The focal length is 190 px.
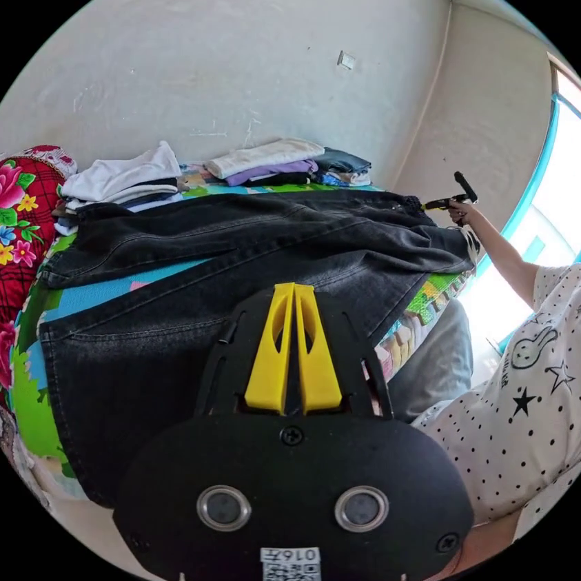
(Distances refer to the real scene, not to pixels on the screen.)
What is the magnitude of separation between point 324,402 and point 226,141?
1.12 meters

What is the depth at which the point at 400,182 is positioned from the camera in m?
1.61

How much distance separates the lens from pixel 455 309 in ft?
1.71

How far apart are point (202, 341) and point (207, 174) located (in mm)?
806

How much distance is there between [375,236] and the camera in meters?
0.42

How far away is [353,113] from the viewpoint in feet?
3.06

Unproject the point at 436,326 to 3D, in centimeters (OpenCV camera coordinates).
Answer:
(48.1, 12.3, 52.8)

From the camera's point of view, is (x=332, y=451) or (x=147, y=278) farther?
(x=147, y=278)

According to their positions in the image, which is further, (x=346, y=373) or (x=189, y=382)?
(x=189, y=382)

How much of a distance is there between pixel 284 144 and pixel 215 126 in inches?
14.15

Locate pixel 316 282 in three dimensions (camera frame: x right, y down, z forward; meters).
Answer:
(0.048, -0.014, 0.354)

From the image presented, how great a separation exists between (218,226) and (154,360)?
0.33m

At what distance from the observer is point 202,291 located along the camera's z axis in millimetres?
304

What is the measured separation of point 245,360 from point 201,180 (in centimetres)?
83.5

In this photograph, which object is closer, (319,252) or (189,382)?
(189,382)

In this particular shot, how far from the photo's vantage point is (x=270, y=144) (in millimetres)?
840

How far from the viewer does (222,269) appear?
0.34 meters

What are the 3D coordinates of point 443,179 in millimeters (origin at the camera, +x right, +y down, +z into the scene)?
(1395, -1001, 1253)

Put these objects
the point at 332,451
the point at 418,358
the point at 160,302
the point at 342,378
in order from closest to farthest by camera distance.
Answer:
the point at 332,451 → the point at 342,378 → the point at 160,302 → the point at 418,358

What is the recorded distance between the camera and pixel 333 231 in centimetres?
41.7

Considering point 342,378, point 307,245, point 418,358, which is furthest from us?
point 418,358

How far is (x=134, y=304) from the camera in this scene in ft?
0.84

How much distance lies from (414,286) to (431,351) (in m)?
0.28
